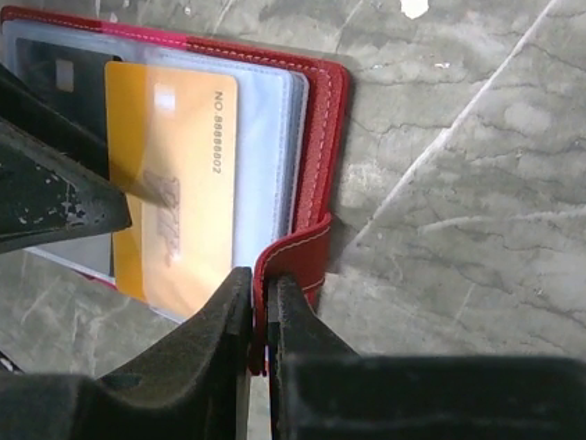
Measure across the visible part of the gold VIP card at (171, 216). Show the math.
Real span ≈ 8.7 cm
Edge pixels: (171, 68), (171, 312)
Span in the image = 312 − 68 = 244 px
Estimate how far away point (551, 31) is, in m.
0.121
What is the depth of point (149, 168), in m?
0.187
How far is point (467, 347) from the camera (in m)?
0.149
